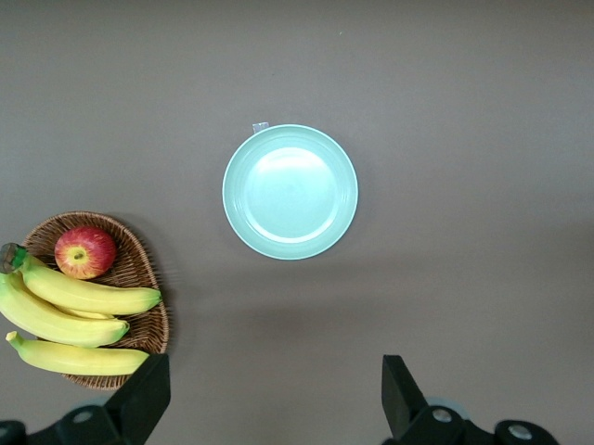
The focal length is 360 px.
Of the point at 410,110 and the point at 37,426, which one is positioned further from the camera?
the point at 37,426

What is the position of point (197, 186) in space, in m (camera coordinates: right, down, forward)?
(-0.157, -0.061, 0.550)

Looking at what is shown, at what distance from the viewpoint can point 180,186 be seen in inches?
21.69

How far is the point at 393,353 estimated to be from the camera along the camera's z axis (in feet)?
1.87

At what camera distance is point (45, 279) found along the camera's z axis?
487mm

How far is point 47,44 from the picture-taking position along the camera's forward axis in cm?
53.3

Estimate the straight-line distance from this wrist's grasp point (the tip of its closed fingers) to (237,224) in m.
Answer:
0.39

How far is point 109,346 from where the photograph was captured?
56.3 cm

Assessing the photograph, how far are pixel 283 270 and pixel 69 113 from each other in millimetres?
405

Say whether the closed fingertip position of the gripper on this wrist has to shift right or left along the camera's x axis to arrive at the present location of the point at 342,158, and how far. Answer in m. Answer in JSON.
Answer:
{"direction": "right", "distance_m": 0.072}

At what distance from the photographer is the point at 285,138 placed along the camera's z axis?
0.53 metres

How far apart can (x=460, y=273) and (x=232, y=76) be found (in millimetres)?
459

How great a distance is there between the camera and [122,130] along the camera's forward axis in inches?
21.40

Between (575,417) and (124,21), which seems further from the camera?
(575,417)

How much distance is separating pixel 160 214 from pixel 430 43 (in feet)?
1.57

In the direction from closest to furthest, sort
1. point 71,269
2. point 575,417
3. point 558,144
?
1. point 71,269
2. point 558,144
3. point 575,417

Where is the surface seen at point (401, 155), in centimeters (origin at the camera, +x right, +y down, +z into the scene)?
(15.2, -10.7, 53.9)

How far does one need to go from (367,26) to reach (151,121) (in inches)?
13.77

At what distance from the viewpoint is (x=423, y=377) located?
574 mm

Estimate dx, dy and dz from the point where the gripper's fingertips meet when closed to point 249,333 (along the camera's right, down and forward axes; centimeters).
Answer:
(-7.0, 10.8, 40.8)

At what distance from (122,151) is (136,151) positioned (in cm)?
2.2

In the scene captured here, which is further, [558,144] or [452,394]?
[452,394]

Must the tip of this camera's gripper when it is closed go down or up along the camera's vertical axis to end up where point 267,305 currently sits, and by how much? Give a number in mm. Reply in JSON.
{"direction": "down", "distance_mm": 62}

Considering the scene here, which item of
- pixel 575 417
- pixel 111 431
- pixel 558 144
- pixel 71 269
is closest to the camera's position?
pixel 111 431

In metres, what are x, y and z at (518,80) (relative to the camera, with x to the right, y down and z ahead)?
(0.322, -0.216, 0.525)

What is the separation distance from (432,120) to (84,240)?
53.1 centimetres

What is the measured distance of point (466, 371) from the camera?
571 mm
